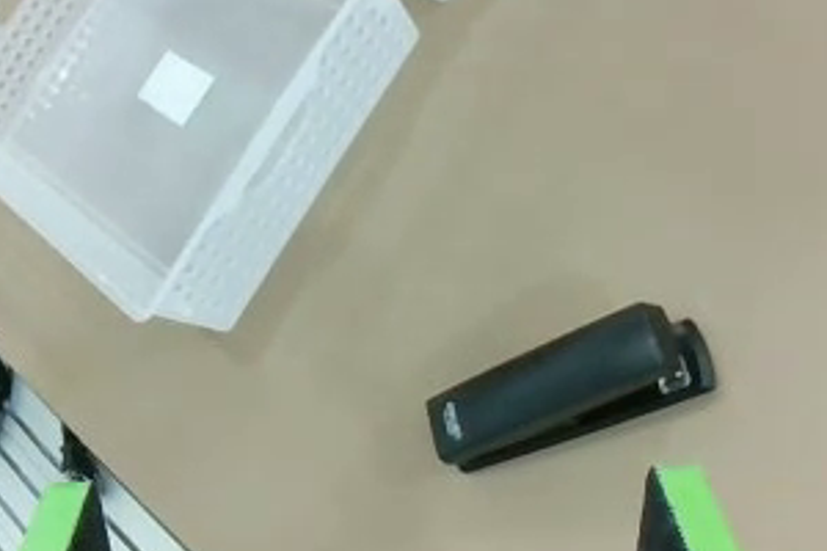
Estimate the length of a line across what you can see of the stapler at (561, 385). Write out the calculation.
Actual span ~ 12.0 cm
Edges: (432, 431), (700, 338)
Span in the image = sqrt((700 - 432)**2 + (431 - 338)**2) = 284 px
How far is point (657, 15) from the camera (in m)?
0.47
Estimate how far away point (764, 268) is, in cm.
40.8
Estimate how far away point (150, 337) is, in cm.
55.6
